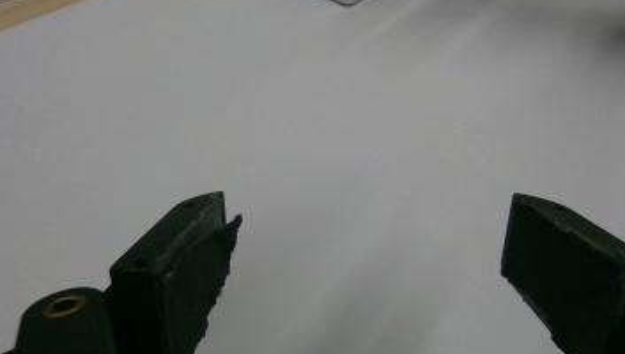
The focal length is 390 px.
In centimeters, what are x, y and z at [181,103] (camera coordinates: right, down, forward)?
(-9.4, -5.3, 28.4)

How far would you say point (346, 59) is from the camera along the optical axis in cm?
32.6

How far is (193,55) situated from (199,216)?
26.9 cm

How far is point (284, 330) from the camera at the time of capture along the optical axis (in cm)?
18.5

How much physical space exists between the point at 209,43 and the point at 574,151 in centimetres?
29.9

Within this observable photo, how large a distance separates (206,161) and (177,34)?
0.496 feet

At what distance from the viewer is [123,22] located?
1.140 feet

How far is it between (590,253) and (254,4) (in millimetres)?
371

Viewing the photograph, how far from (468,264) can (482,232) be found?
25mm

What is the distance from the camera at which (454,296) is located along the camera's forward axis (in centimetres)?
19.8

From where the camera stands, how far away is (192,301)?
0.076m

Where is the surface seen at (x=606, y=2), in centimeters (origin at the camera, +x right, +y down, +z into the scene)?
(32.6, -19.4, 41.4)

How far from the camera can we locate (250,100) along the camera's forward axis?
288mm

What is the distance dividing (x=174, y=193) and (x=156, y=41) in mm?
164

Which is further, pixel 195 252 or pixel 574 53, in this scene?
pixel 574 53

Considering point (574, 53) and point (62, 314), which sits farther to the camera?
point (574, 53)

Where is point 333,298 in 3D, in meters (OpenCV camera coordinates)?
(0.011, 0.063, 0.196)

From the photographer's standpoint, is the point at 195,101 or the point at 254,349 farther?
the point at 195,101

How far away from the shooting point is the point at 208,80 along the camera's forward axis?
30.1cm

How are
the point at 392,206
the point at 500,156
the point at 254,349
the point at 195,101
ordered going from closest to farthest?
the point at 254,349, the point at 392,206, the point at 500,156, the point at 195,101

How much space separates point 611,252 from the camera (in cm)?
6.6

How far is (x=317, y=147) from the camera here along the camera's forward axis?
26.1 centimetres

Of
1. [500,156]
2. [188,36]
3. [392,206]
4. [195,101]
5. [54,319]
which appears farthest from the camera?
[188,36]
